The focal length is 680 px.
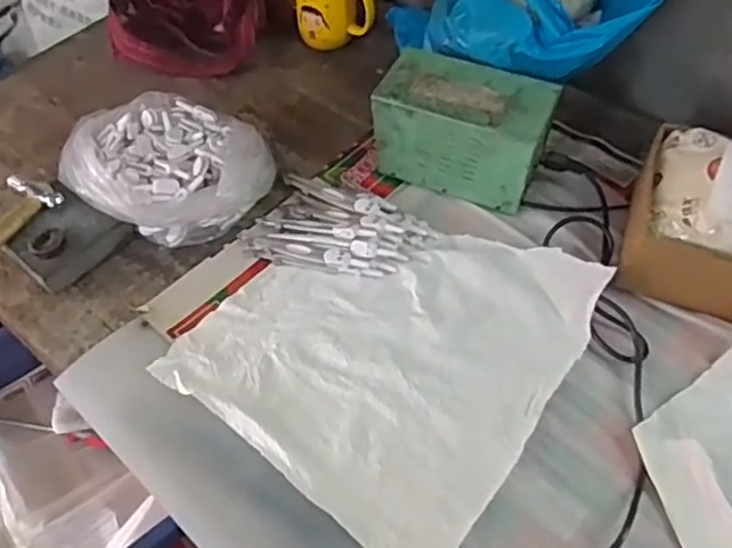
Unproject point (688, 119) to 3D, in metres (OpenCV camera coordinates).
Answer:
(0.332, -0.160, 0.726)

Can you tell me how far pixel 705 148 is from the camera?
603 mm

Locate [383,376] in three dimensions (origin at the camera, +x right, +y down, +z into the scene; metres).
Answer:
(0.014, 0.083, 0.551)

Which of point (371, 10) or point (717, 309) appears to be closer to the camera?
point (717, 309)

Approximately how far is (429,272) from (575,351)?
0.458 feet

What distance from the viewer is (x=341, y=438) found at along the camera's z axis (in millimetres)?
517

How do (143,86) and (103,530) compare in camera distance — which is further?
(143,86)

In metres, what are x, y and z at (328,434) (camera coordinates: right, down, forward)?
(-0.029, 0.123, 0.519)

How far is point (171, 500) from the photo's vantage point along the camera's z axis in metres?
0.492

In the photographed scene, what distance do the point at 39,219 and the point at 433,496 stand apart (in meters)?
0.429

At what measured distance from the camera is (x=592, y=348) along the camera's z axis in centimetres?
57.2

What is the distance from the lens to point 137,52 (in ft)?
2.579

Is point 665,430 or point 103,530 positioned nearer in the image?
point 665,430

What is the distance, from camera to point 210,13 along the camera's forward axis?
32.43 inches

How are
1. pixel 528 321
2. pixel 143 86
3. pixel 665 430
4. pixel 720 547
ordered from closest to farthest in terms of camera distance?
pixel 720 547 < pixel 665 430 < pixel 528 321 < pixel 143 86

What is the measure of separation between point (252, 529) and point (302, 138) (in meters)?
0.418

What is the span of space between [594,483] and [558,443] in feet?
0.122

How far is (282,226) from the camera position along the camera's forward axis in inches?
25.38

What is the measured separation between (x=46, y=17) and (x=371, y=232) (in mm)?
694

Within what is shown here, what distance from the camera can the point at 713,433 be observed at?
53.0 cm

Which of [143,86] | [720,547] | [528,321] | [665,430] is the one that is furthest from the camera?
[143,86]

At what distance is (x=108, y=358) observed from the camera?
1.811 ft

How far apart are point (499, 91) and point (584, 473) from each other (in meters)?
0.338
